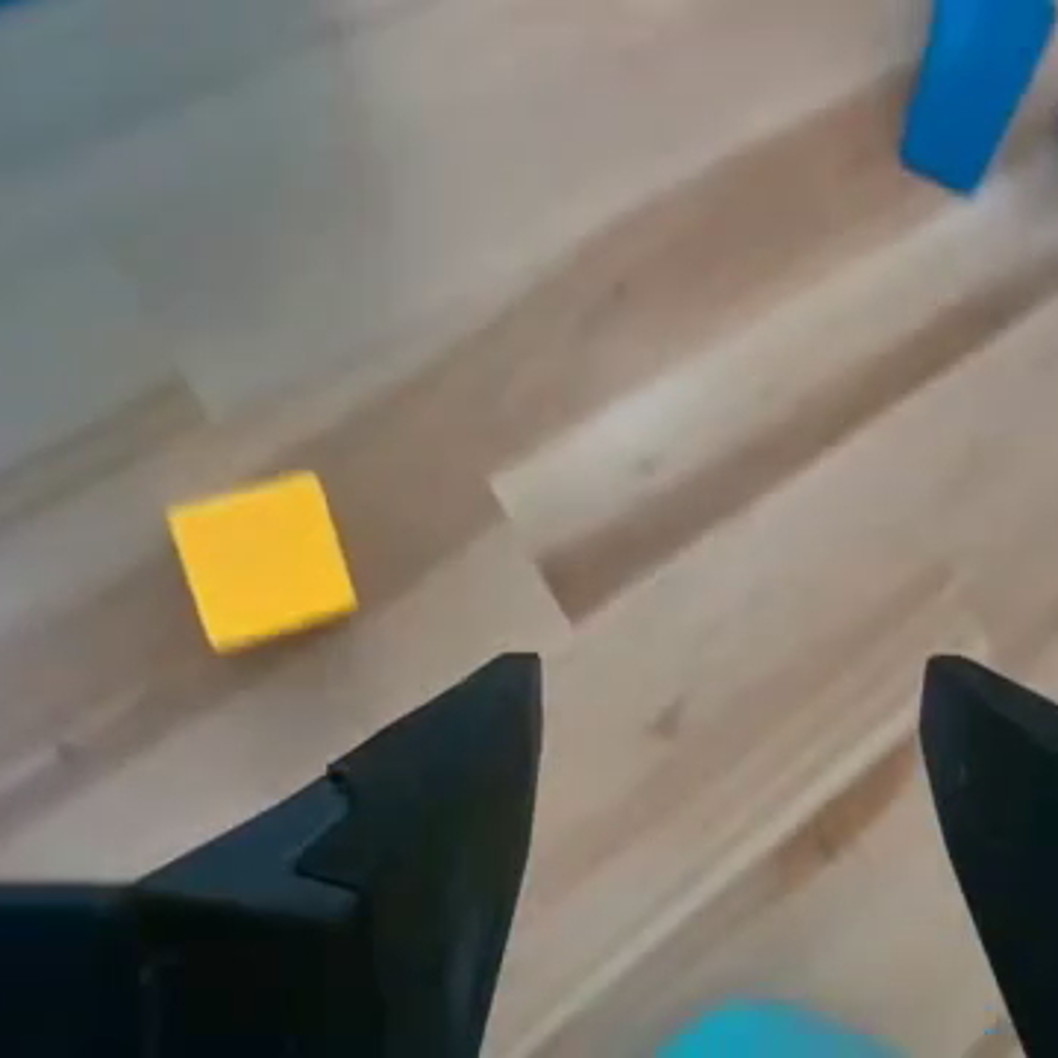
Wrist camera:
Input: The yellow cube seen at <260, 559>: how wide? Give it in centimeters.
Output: I'd put it at 3.1 centimeters.
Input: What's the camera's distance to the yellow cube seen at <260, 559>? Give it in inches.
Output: Looks like 7.8 inches.
